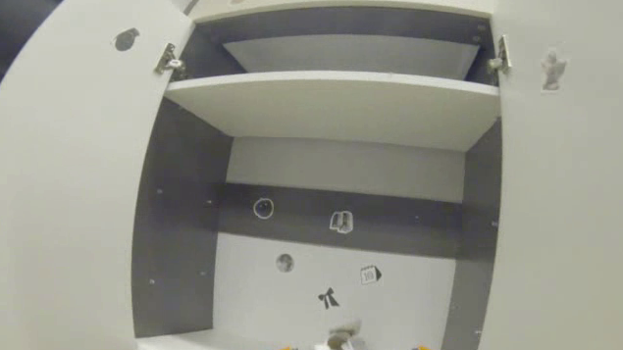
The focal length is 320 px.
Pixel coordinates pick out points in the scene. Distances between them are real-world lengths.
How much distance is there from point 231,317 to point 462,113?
608mm

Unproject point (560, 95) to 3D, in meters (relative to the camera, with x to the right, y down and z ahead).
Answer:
(0.179, -0.080, 0.175)

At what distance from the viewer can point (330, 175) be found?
0.610 meters

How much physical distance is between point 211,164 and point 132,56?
0.310m

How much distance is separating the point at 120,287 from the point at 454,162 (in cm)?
60.8

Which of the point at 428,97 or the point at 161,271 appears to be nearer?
the point at 428,97

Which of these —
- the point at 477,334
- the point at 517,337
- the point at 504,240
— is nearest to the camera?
the point at 517,337

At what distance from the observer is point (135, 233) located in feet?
1.321

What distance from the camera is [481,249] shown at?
1.195ft

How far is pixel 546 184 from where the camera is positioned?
19.3 cm

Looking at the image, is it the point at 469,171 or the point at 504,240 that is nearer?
the point at 504,240

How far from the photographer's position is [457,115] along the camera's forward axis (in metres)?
0.406

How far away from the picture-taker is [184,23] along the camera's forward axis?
455 millimetres

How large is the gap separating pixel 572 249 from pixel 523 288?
0.079 m

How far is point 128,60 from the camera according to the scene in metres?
0.355

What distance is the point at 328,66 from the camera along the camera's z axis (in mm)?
617

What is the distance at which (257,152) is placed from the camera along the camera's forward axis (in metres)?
0.666

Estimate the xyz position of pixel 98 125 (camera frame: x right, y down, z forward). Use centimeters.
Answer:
(-26.9, -8.5, 32.7)

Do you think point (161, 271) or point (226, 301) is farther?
point (226, 301)

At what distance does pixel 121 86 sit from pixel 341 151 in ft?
1.385

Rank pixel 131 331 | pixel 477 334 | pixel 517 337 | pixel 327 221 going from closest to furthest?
1. pixel 517 337
2. pixel 477 334
3. pixel 131 331
4. pixel 327 221

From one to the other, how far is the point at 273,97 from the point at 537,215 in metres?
0.389

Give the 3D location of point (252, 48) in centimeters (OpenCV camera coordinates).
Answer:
(-12.4, -29.3, 58.4)
